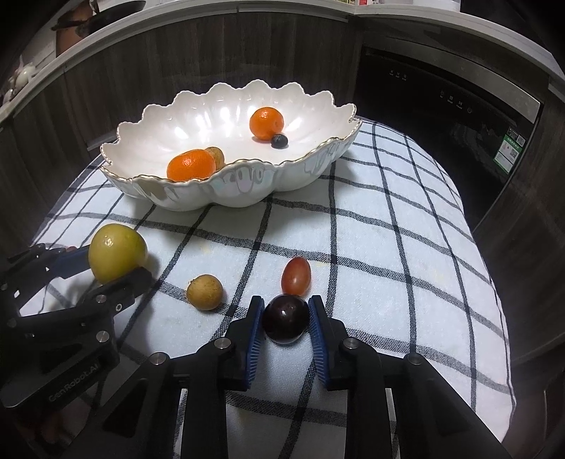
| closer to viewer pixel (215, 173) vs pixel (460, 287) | pixel (215, 173) |
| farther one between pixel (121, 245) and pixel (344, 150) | pixel (344, 150) |
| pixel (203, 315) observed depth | 128 millimeters |
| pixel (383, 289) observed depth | 143 millimeters |
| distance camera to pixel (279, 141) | 243 millimeters |
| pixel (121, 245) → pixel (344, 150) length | 196 millimeters |
